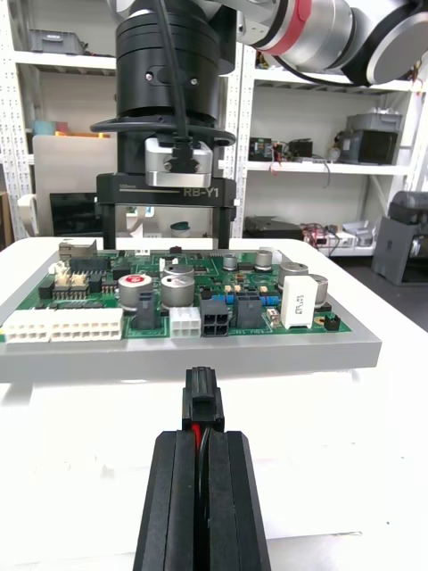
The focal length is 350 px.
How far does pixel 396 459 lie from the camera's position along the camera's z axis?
0.285m

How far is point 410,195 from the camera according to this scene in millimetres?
2412

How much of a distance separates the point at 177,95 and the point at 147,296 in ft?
0.389

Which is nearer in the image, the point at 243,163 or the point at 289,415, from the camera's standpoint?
the point at 289,415

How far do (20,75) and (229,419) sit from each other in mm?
2616

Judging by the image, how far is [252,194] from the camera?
276.1cm

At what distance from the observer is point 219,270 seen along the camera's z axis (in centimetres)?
25.1

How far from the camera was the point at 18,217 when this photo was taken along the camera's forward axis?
2281 millimetres

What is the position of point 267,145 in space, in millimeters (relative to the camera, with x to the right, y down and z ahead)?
(381, -944, 2377)

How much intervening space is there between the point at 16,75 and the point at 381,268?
272.0 cm

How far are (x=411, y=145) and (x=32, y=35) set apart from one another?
262.9 cm

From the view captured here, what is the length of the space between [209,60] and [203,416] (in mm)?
257

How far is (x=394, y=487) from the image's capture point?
262 mm

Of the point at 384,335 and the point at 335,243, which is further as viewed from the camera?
the point at 335,243

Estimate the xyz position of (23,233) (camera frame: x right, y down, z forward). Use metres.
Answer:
(-1.242, -0.338, 2.305)

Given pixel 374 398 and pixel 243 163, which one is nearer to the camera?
pixel 374 398

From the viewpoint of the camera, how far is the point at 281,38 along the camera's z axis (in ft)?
1.027

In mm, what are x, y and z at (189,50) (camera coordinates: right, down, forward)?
(-15, -166, 245)

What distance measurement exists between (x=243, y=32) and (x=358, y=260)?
289.9 cm

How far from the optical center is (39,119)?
243.6cm

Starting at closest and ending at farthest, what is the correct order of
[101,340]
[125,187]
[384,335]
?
[101,340] < [125,187] < [384,335]

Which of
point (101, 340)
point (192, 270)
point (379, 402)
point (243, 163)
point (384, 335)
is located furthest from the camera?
point (243, 163)

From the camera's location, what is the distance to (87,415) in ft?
0.542
